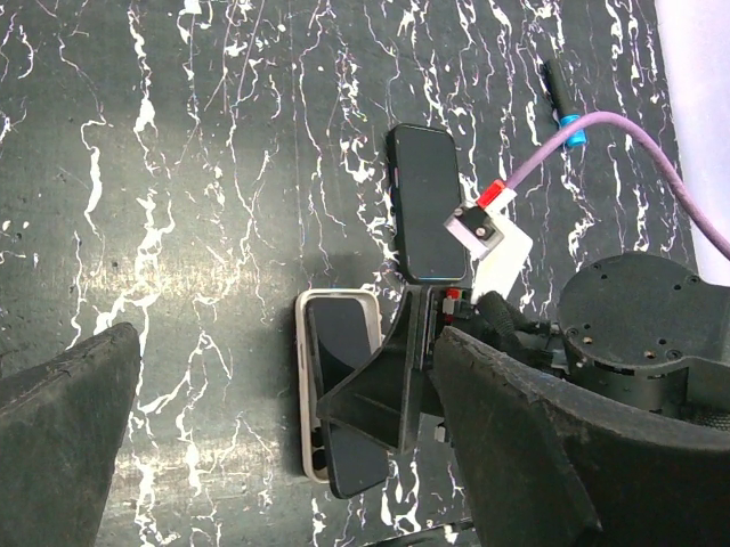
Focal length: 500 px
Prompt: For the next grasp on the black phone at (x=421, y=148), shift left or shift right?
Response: Right

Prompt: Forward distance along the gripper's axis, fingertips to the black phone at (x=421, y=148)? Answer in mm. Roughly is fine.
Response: 313 mm

